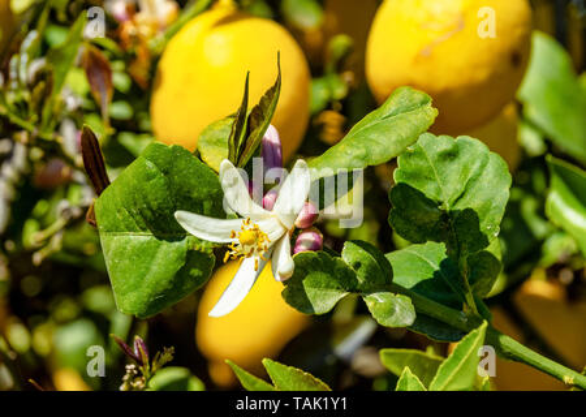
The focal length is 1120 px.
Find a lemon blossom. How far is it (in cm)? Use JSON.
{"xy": [251, 230], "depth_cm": 31.4}
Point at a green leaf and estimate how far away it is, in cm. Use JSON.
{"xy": [155, 228], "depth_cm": 31.4}
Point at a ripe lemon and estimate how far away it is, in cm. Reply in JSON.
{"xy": [223, 76], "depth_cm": 40.7}
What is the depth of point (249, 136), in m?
0.315
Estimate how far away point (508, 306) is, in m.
0.467
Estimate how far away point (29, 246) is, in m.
0.484
